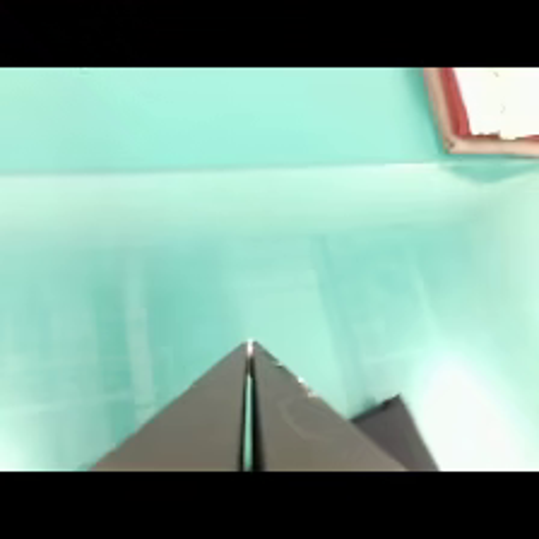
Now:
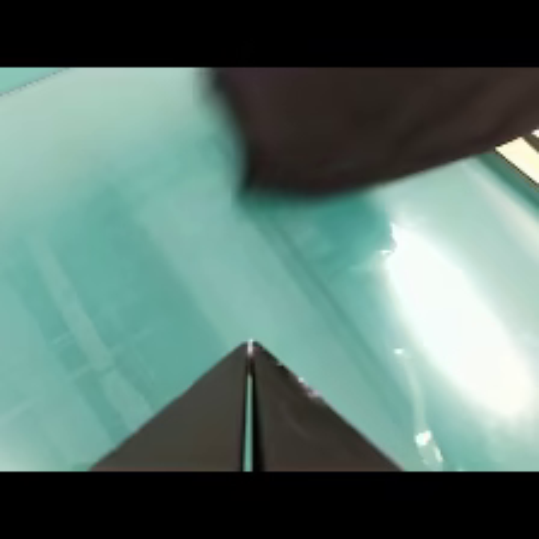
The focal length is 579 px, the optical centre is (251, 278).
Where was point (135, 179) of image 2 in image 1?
[365, 279]
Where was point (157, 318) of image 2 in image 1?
[351, 410]
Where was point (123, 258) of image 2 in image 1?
[337, 345]
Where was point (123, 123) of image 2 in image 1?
[368, 228]
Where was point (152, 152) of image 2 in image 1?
[385, 262]
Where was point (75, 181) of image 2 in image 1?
[317, 262]
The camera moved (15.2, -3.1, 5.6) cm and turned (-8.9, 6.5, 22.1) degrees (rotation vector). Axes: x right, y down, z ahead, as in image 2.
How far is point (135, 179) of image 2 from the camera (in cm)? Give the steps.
Match in image 1: (365, 279)
Lens distortion: small
With the camera's turn undone = (365, 279) rotated by (8.9, -6.5, -22.1) degrees = (276, 160)
Parallax in x = 276 − 135 = 141 px
Pixels from centre = 276 − 251 = 25 px
Depth = (focal length × move right − pixels from centre × move ahead) ÷ parallax = (579 × 15.2 − 25 × 5.6) ÷ 141 = (8800.8 − 140) ÷ 141 = 8660.8 ÷ 141 = 61.4 cm
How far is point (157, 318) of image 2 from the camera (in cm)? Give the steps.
Match in image 1: (351, 410)
Lens distortion: small
With the camera's turn undone = (351, 410) rotated by (8.9, -6.5, -22.1) degrees = (308, 286)
Parallax in x = 308 − 157 = 151 px
Pixels from centre = 308 − 251 = 57 px
Depth = (focal length × move right − pixels from centre × move ahead) ÷ parallax = (579 × 15.2 − 57 × 5.6) ÷ 151 = (8800.8 − 319.2) ÷ 151 = 8481.6 ÷ 151 = 56.2 cm
